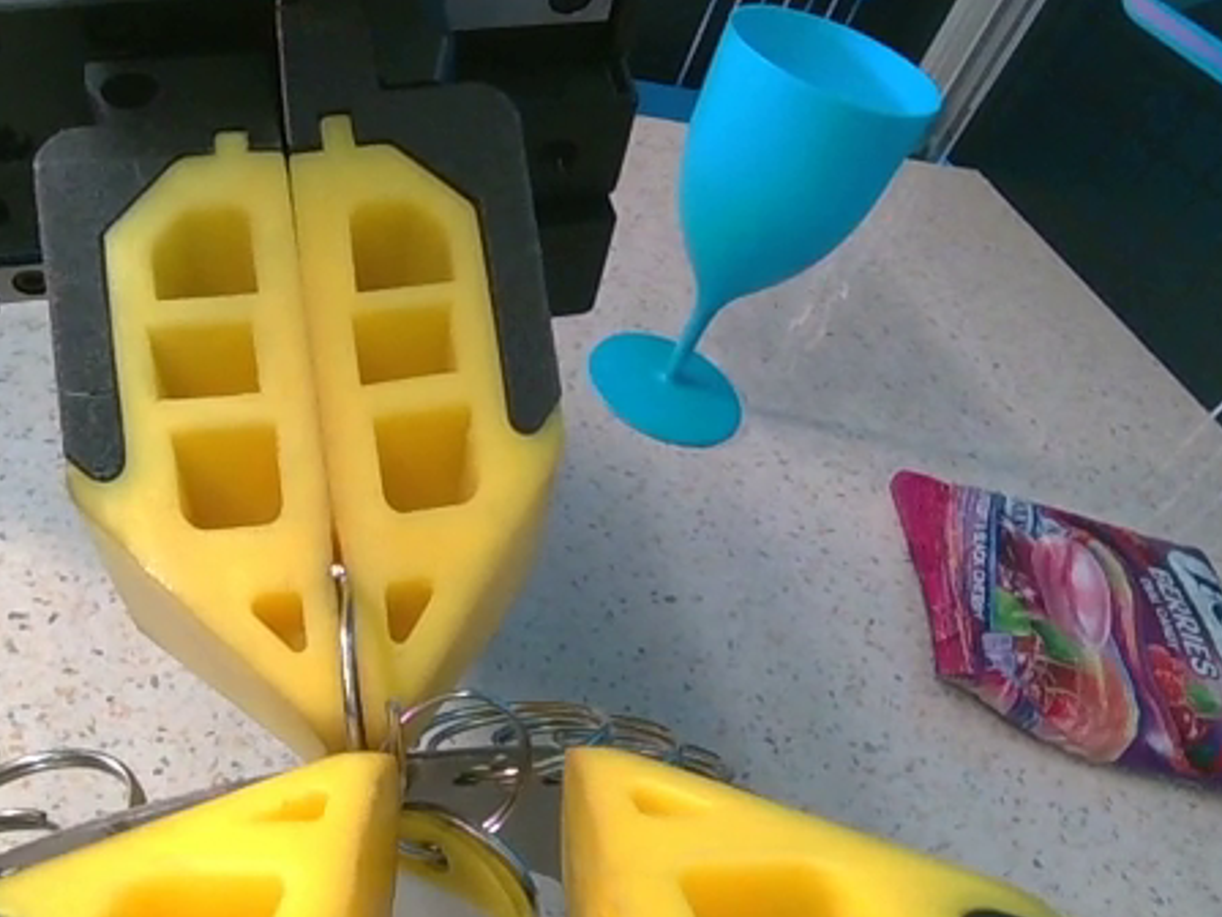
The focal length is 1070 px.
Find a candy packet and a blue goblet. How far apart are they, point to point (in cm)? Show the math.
Candy packet: at (1100, 634), depth: about 40.9 cm
Blue goblet: at (811, 115), depth: about 36.2 cm
Gap across the image: about 22.6 cm
Depth gap = 40.9 - 36.2 = 4.7 cm
Straight-line distance = sqrt(gap across the image^2 + depth gap^2) = sqrt(22.6^2 + 4.7^2) = 23.1 cm
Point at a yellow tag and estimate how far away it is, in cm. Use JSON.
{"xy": [465, 915], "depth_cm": 10.6}
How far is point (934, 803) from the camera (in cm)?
36.3
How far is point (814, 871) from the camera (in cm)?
7.0
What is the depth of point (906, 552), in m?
0.454
